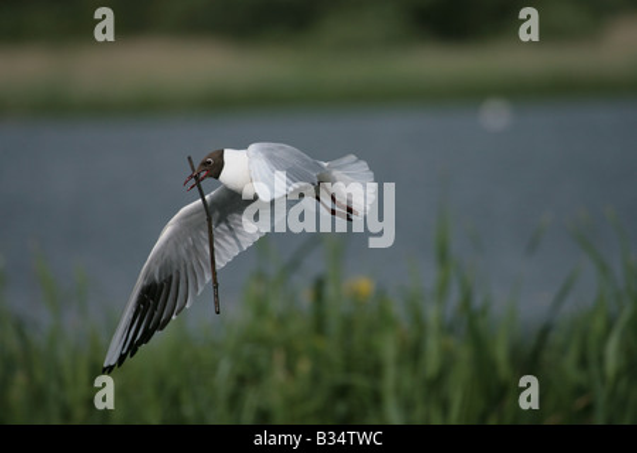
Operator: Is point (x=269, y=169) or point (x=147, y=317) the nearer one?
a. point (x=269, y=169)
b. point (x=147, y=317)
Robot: a.
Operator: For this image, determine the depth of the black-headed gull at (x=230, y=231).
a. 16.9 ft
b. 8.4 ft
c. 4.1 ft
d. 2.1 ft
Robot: b.
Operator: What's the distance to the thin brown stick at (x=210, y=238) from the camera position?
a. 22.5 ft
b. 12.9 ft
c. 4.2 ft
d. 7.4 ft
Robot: d.
